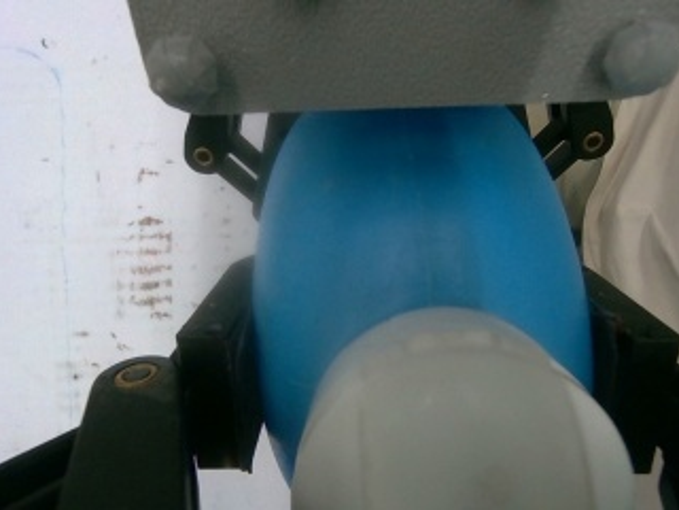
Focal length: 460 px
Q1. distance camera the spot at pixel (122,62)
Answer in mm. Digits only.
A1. 330

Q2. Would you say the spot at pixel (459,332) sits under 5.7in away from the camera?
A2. Yes

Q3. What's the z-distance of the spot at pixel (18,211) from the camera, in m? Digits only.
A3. 0.343

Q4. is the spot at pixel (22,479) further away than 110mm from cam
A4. No

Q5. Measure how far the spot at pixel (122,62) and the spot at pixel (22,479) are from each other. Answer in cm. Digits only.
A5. 33.1

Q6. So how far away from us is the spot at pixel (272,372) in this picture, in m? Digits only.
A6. 0.079

